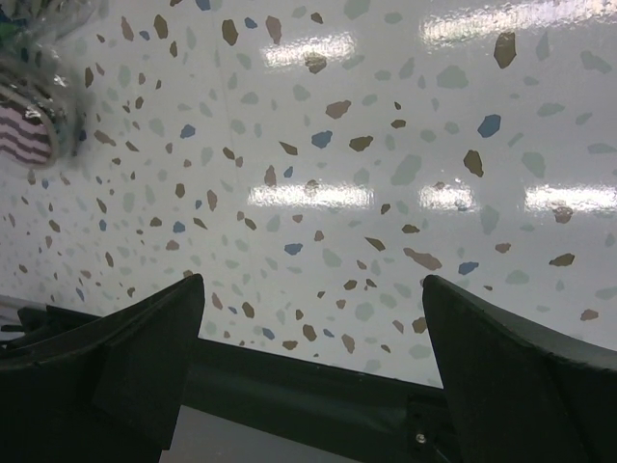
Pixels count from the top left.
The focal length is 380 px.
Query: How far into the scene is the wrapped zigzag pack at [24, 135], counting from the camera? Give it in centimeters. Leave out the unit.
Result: 35.5
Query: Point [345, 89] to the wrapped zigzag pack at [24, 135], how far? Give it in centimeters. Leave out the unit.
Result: 30.8
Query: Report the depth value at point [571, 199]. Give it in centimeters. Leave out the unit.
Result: 24.4
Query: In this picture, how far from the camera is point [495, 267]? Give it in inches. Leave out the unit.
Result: 11.0
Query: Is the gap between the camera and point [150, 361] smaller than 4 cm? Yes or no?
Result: no
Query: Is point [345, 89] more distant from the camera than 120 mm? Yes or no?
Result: yes
